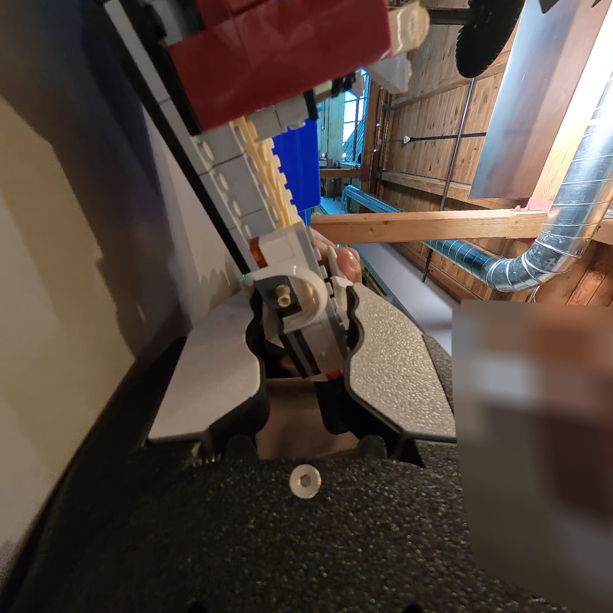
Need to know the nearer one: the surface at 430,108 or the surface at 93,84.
surface at 93,84

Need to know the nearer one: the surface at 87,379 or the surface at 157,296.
surface at 87,379

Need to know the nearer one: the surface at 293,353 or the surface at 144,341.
surface at 144,341

